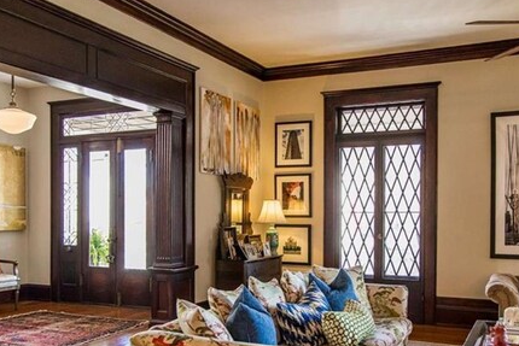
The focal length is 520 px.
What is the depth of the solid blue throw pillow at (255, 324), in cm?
283.6
